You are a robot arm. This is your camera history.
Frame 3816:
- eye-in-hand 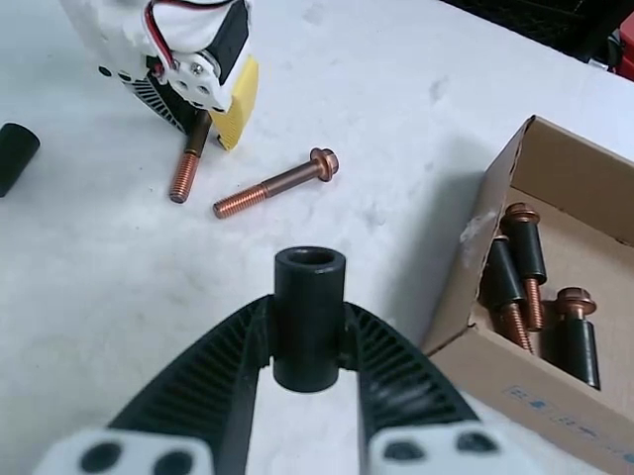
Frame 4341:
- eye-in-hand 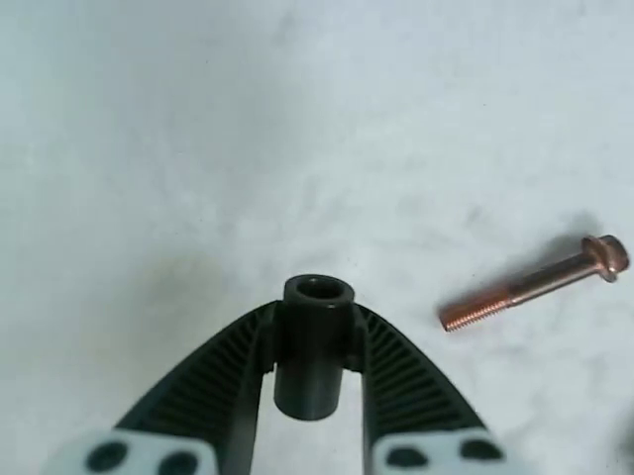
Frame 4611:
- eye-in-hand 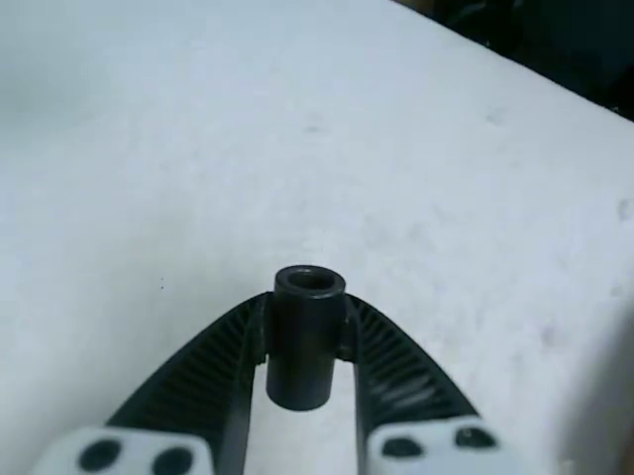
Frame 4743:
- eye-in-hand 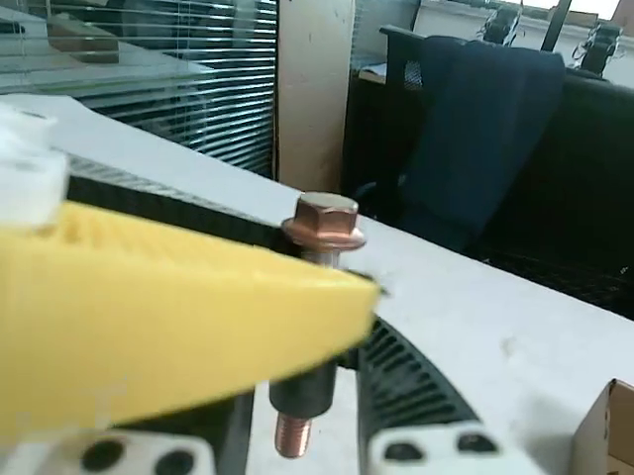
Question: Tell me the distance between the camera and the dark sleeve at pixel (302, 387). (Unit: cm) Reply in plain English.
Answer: 11.9 cm, roughly.

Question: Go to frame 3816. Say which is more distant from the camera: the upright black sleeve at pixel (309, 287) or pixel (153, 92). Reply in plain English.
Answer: pixel (153, 92)

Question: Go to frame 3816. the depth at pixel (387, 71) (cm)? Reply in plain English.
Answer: Estimated at 32.5 cm.

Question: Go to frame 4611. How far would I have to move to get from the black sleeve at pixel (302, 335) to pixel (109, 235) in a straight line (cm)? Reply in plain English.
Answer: That's roughly 15.9 cm.

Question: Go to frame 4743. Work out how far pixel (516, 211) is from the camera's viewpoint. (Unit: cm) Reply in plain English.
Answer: I'd estimate 58.3 cm.

